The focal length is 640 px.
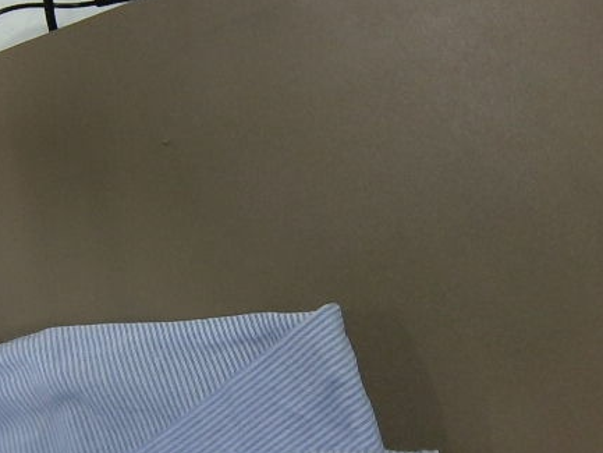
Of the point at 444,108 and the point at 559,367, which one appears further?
the point at 444,108

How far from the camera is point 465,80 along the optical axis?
0.854 ft

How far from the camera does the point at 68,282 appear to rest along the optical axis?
277 millimetres

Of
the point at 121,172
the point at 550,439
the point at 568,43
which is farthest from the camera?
the point at 121,172

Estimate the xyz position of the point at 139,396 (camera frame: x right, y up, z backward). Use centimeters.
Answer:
(-6.6, -6.9, -26.0)

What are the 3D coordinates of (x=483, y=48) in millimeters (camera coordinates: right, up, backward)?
(73, 71, -261)

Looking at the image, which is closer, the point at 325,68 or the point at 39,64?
the point at 325,68

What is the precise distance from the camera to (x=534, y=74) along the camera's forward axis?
256 millimetres

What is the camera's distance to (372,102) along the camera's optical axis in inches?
10.46

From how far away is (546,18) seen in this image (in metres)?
0.259

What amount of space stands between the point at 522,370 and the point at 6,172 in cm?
23.8

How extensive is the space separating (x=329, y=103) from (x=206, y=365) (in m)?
0.118

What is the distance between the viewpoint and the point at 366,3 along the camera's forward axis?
10.79 inches

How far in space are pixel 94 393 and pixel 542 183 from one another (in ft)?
0.646

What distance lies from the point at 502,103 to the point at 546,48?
0.091 ft

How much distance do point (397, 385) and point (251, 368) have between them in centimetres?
5.6

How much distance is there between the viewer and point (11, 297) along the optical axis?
28.1cm

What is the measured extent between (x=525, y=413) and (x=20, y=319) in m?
0.210

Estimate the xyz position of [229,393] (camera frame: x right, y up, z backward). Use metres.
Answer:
(-0.028, -0.065, -0.251)

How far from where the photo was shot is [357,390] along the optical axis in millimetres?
239

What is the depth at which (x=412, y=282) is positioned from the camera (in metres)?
0.250

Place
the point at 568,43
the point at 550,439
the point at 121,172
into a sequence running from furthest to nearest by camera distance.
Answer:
1. the point at 121,172
2. the point at 568,43
3. the point at 550,439

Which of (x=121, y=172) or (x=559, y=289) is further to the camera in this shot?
(x=121, y=172)
